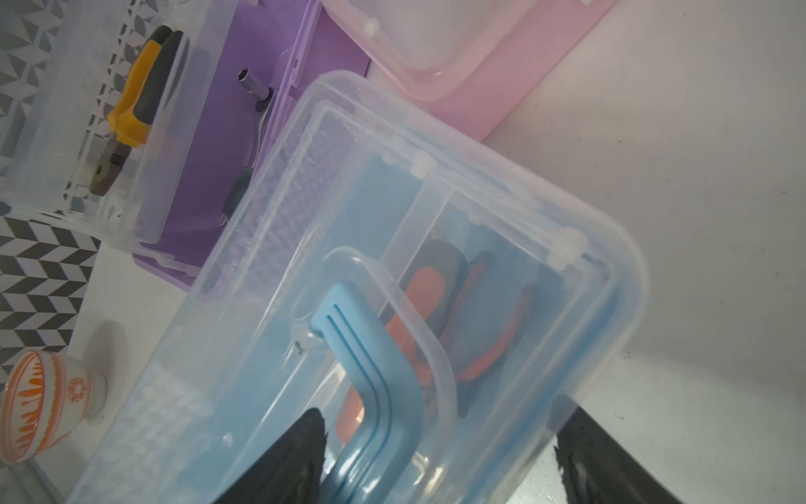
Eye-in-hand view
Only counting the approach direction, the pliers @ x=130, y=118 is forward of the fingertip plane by 21.9 cm.
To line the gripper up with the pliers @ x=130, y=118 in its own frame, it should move 26.3 cm to the left and 7.9 cm up.
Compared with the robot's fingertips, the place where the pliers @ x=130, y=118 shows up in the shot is higher.
